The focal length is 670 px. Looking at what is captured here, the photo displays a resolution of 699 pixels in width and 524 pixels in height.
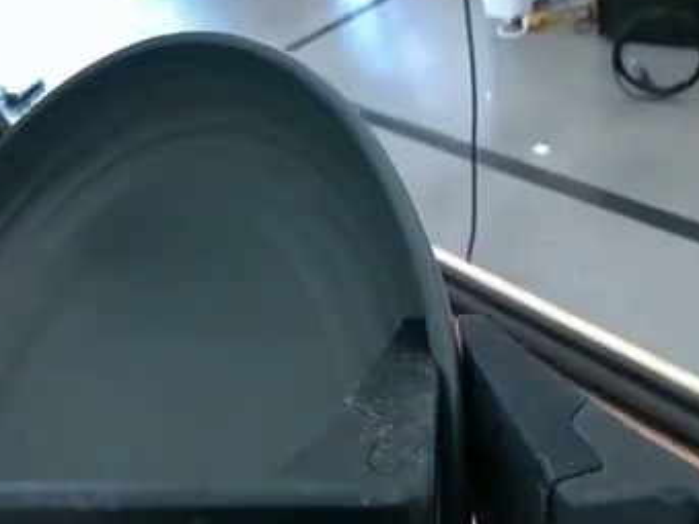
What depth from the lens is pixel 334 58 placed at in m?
2.82

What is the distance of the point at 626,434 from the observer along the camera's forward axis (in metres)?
0.07

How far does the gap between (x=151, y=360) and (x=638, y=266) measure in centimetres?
157.5

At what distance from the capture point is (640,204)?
1708 mm

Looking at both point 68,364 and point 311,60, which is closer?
point 68,364

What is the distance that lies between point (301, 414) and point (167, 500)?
0.354 feet

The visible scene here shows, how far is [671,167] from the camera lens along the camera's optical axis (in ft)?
5.82

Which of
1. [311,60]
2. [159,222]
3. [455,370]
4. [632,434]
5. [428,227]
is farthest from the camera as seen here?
[311,60]

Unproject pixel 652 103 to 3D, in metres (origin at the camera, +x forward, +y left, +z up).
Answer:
(2.013, -0.953, 0.497)

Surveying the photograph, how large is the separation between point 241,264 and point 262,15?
3539mm

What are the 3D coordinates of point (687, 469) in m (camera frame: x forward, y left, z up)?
(0.061, -0.031, -0.019)

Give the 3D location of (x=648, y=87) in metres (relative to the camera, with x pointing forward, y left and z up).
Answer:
(2.009, -0.939, 0.548)

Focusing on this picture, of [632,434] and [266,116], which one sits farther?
[266,116]

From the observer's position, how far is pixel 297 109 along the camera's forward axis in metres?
0.15

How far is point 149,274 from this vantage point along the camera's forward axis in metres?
0.17

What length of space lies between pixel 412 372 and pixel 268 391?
71mm

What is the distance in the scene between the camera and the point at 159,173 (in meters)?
0.18

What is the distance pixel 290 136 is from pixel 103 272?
0.07 m

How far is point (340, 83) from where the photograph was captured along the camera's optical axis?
263.5cm

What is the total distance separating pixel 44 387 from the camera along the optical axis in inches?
7.12

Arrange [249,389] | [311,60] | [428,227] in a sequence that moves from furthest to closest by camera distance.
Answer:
1. [311,60]
2. [428,227]
3. [249,389]

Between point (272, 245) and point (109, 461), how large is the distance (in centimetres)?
6.5

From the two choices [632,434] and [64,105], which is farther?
[64,105]
